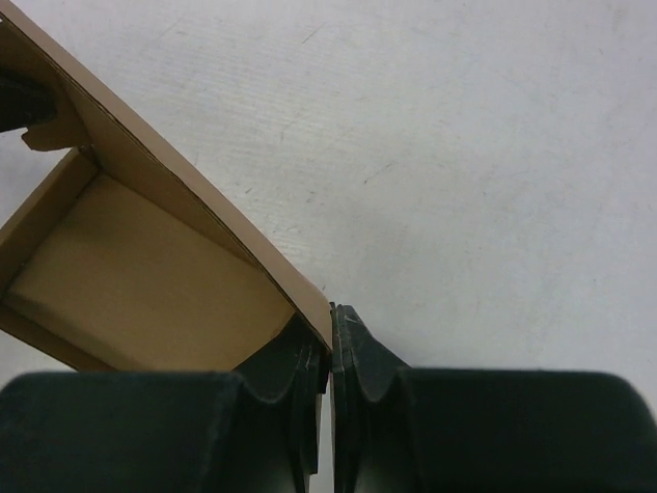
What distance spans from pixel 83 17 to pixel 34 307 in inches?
6.86

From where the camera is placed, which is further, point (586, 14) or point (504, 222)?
point (586, 14)

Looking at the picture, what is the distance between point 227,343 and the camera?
218mm

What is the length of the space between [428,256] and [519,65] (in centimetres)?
14.7

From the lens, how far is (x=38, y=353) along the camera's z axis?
21.7 centimetres

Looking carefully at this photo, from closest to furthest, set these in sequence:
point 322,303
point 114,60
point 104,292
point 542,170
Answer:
1. point 322,303
2. point 104,292
3. point 114,60
4. point 542,170

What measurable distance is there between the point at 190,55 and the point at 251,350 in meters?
0.180

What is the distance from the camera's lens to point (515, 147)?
26.4 cm

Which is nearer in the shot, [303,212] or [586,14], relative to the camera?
[303,212]

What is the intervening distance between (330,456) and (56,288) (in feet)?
0.566

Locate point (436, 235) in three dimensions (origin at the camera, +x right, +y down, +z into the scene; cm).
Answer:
(6.6, -0.7, 25.0)

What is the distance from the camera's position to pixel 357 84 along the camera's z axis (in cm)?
25.7

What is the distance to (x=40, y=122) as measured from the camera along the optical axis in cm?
14.8

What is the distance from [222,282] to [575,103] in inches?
10.17

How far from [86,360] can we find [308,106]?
18.8 cm

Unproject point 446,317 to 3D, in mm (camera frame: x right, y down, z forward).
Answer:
(71, 42, 244)

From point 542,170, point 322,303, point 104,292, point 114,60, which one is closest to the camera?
point 322,303

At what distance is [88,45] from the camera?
242 mm

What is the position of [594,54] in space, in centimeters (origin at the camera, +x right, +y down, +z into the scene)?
(18.5, -13.3, 28.0)

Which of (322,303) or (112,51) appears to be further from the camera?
(112,51)

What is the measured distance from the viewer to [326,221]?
244mm

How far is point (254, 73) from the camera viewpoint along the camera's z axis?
25.1cm

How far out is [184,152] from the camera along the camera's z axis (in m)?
0.239
